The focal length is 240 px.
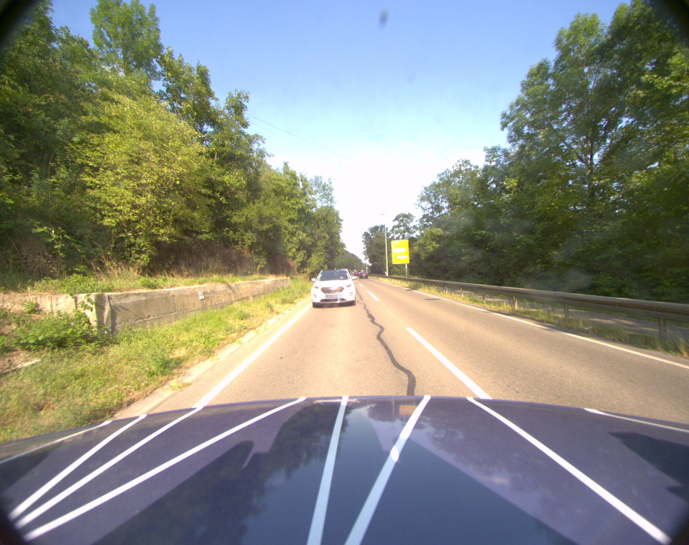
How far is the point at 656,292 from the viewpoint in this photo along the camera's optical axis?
860cm

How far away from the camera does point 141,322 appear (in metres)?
5.67

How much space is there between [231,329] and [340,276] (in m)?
6.00

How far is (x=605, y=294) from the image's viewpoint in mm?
8659

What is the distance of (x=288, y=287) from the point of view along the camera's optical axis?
19.2 meters

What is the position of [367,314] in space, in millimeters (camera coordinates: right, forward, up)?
(801, 8990, -1476)

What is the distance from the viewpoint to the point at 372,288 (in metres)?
21.7

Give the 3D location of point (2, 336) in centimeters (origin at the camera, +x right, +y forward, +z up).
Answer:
(-529, 372, -94)

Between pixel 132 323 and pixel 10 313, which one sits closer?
pixel 10 313

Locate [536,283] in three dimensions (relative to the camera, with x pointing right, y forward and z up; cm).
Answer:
(1115, 1413, -46)

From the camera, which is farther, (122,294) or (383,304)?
(383,304)

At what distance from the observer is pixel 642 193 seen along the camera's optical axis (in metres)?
6.84

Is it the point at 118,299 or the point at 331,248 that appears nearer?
the point at 118,299

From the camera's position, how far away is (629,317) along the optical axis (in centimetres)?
496

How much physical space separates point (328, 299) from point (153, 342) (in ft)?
19.0

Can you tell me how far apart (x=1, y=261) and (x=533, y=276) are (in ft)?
63.3

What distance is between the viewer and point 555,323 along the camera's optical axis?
6766mm

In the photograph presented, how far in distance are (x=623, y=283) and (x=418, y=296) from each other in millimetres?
8304

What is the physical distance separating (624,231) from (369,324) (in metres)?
9.91

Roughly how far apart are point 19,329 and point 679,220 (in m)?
15.8

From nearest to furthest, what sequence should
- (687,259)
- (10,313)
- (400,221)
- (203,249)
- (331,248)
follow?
(10,313) → (687,259) → (203,249) → (331,248) → (400,221)

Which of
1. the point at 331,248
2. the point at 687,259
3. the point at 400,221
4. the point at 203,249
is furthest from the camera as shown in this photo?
the point at 400,221

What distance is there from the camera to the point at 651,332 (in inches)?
235
